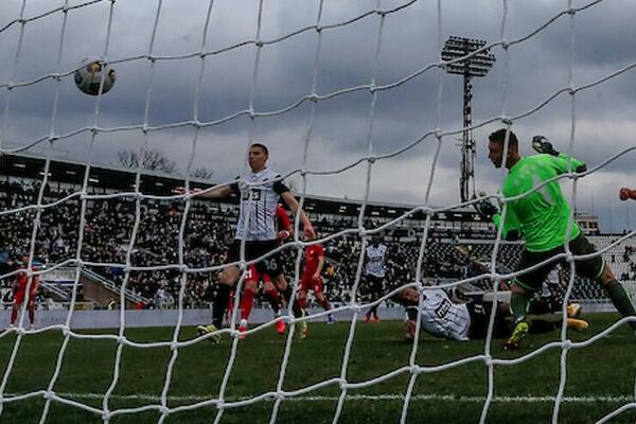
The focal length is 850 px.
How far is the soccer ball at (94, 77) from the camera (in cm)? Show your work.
Edges: (73, 77), (116, 77)
True size ~ 26.6 cm
Size in the image = 116 - 73 = 43 px
Depth = focal length * true size / size in the image = 850 * 26.6 / 43 = 525.8 cm
